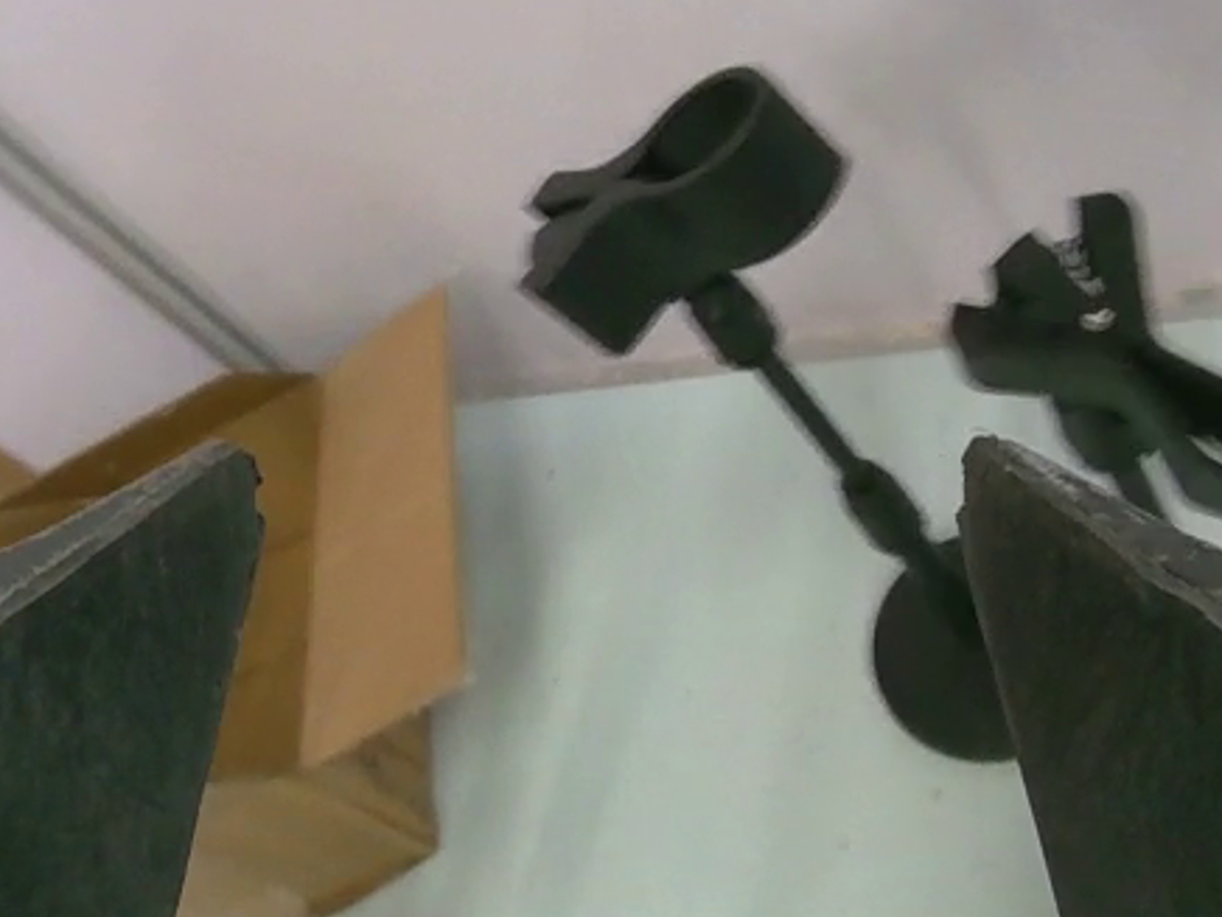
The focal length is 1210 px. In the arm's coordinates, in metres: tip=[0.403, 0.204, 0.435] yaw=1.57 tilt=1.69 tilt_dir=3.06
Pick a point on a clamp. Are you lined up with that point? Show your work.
Clamp: pixel (1119, 365)
Spot straight below the gripper: below the image
Gap right in the image: about 0.055 m
Gap up in the image: about 0.084 m
Image right, in the arm's axes = (cos(yaw), sin(yaw)) = (cos(1.57), sin(1.57)) = (0.001, 1.000)
Image up, in the arm's axes = (-sin(yaw), cos(yaw)) = (-1.000, 0.001)
Move = gap right * image right + gap up * image up = 0.055 * (0.001, 1.000) + 0.084 * (-1.000, 0.001) = (-0.084, 0.055) m
Goal = tip + move = (0.403, 0.204) + (-0.084, 0.055) = (0.319, 0.259) m
Distance to move = sqrt((-0.084)^2 + 0.055^2) = 0.100 m
Lined up (within 0.02 m)? 0.100 >= 0.02, so no
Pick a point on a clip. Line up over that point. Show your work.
Clip: pixel (679, 206)
Spot straight below the gripper: below the image
Gap right in the image: about -0.034 m
Gap up in the image: about 0.176 m
Image right, in the arm's axes = (cos(yaw), sin(yaw)) = (cos(1.57), sin(1.57)) = (0.001, 1.000)
Image up, in the arm's axes = (-sin(yaw), cos(yaw)) = (-1.000, 0.001)
Move = gap right * image right + gap up * image up = -0.034 * (0.001, 1.000) + 0.176 * (-1.000, 0.001) = (-0.176, -0.034) m
Goal = tip + move = (0.403, 0.204) + (-0.176, -0.034) = (0.227, 0.170) m
Distance to move = sqrt((-0.176)^2 + (-0.034)^2) = 0.179 m
Lined up before the move (within 0.02 m)? 0.179 >= 0.02, so no
